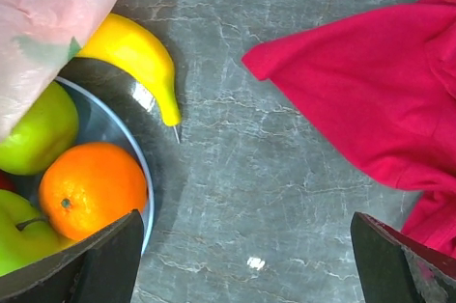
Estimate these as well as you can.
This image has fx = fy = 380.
Query: State whether the fingertips appear to the right or left of the bag seen at (39,24) in the image.
Result: Right.
Query: Does 8 centimeters of forward motion undershoot the bag seen at (39,24), in terms of where the gripper's fingertips end up? Write 1 for yes and 0 for no.
Result: 1
